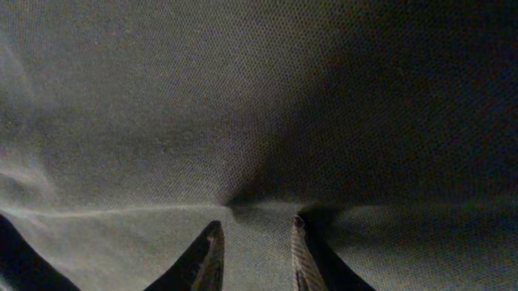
how far do my fingers have to go to hit the cloth at (x=242, y=105), each way
a) 0.004 m left, 0.047 m down and 0.010 m forward
b) 0.004 m left, 0.047 m up and 0.010 m forward
b
